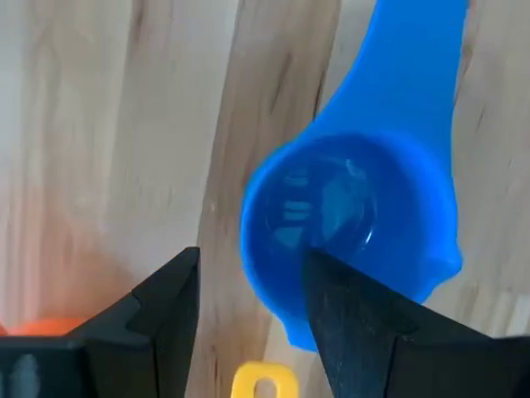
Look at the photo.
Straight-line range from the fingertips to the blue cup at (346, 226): 6.8 centimetres.
